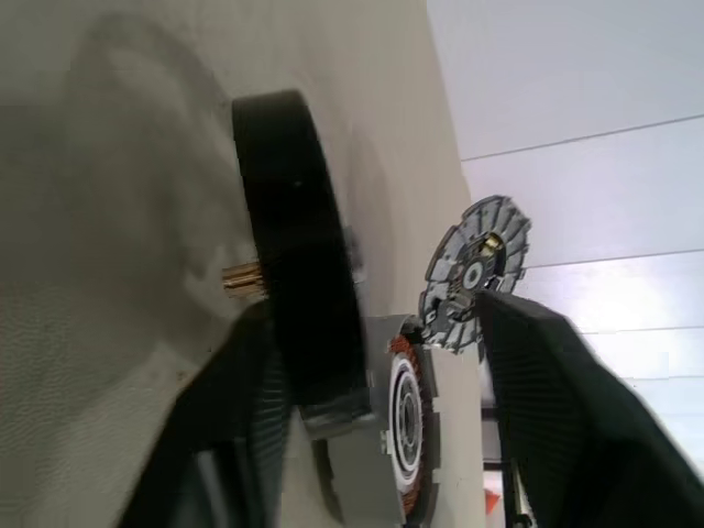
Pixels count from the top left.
Looking at this photo, what's the depth of the point at x=241, y=129 in cm? Answer: 8
camera to the point at x=351, y=163 distance pls
[cm] Answer: 23
Depth order question: does the point at x=124, y=90 come after the point at x=336, y=510 going away from the camera? Reply YES or NO. Answer: NO.
Which is more close to camera, the point at x=188, y=326 or the point at x=34, y=195? Answer: point at x=34, y=195
